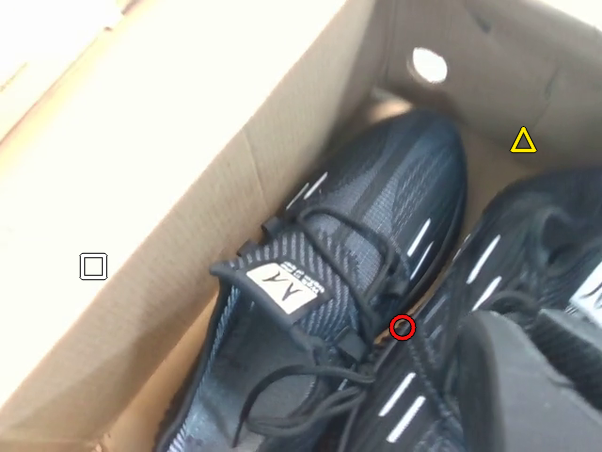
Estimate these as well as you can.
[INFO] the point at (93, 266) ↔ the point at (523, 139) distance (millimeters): 258
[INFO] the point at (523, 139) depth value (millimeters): 350
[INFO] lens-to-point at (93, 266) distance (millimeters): 250
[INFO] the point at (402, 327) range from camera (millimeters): 296
